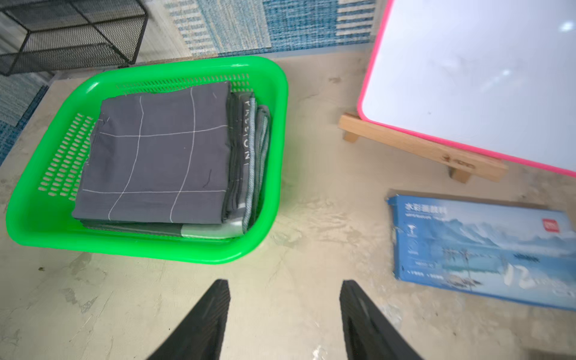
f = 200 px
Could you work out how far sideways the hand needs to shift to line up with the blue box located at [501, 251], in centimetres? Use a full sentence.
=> Lining my fingers up with the blue box located at [501, 251] takes a sideways move of 24.8 cm right.
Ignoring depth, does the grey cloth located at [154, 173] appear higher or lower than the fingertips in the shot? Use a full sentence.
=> The grey cloth located at [154, 173] is higher in the shot.
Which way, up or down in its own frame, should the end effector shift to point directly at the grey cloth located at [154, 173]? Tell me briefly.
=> You'd move down.
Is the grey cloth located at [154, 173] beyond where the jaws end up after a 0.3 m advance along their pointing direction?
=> nope
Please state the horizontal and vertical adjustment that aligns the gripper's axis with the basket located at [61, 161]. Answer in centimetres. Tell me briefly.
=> Move the gripper 35.6 cm left and 3.3 cm down.
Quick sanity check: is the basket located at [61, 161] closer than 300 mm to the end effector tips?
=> nope
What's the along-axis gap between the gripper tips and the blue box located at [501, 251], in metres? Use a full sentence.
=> The forward offset of the blue box located at [501, 251] from the gripper's fingertips along the approach axis is 0.112 m.
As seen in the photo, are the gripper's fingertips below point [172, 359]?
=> Nope.
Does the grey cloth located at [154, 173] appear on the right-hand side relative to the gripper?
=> nope
